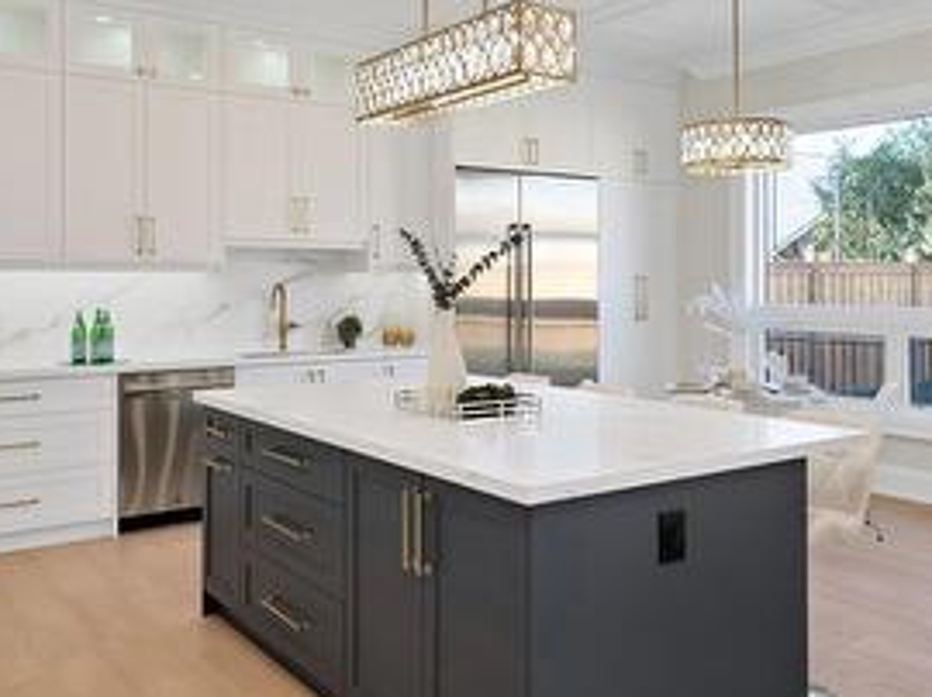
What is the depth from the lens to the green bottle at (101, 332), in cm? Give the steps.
Edge pixels: (102, 308), (102, 364)
Physical size across the view ≈ 29.9 cm
Apparent size = 364 − 308 = 56 px
Focal length ≈ 950 px
Distance from the camera = focal length × physical size ÷ apparent size = 950 × 29.9 ÷ 56 = 507.2 cm
